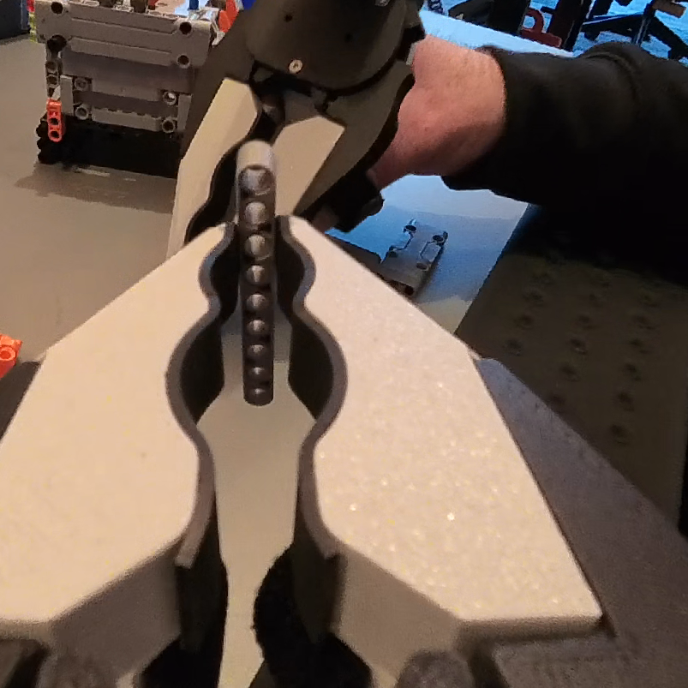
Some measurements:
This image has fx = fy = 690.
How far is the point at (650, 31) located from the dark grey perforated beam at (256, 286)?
Roughly 3.563 metres.
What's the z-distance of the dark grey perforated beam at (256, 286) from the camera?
Roughly 0.134 metres.
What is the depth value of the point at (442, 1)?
Roughly 2.305 metres.
